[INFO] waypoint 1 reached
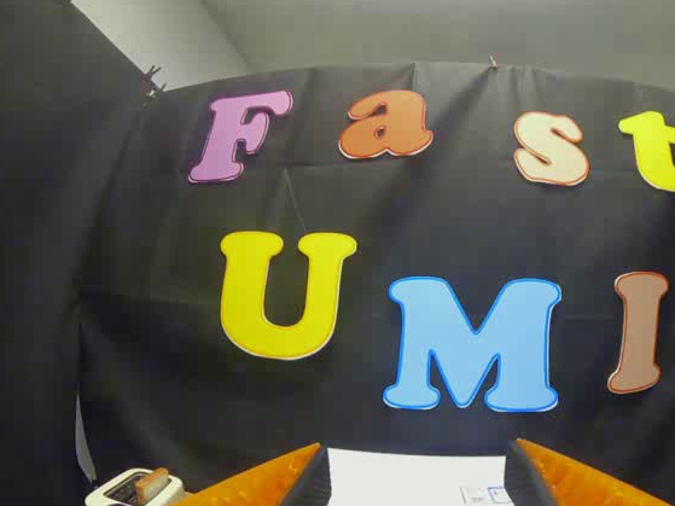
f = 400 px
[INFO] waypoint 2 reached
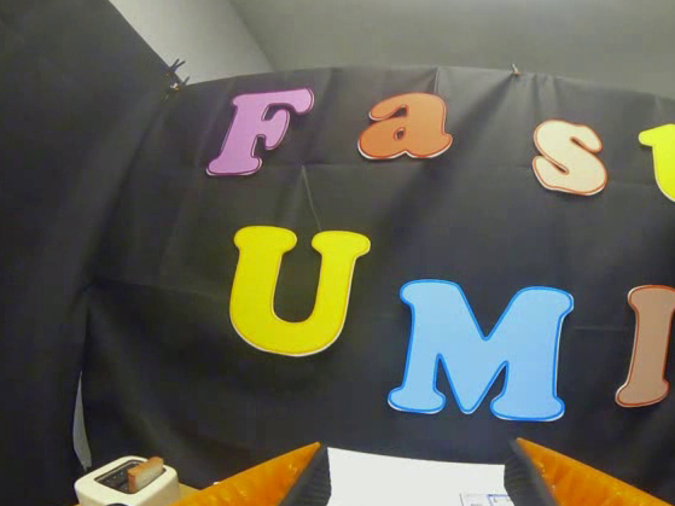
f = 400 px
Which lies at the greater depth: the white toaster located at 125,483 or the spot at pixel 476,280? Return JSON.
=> {"value": "spot at pixel 476,280"}
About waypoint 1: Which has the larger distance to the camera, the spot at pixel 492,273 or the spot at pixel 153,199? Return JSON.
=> {"value": "spot at pixel 153,199"}
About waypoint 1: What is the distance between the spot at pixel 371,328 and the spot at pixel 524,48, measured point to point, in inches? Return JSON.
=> {"value_in": 85.5}
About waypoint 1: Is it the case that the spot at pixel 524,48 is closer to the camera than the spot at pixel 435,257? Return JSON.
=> {"value": false}
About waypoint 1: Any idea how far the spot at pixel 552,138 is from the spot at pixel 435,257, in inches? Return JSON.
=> {"value_in": 18.1}
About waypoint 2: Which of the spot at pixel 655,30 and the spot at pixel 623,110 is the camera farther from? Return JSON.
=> {"value": "spot at pixel 655,30"}
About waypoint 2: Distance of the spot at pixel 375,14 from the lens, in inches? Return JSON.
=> {"value_in": 76.6}
